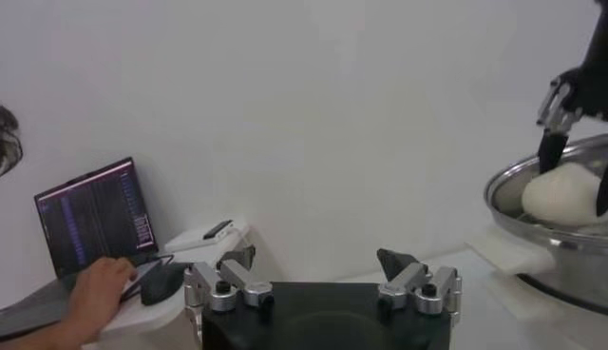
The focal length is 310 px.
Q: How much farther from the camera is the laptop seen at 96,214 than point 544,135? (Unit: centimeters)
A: Roughly 49.3 cm.
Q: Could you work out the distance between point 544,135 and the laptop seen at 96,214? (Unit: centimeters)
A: Roughly 95.1 cm.
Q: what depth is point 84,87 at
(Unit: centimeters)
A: Roughly 78.2 cm.
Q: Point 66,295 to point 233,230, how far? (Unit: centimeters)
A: Roughly 37.8 cm.
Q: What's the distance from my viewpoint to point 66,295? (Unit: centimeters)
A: Roughly 66.8 cm.
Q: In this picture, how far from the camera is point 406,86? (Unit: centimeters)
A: Roughly 62.8 cm.
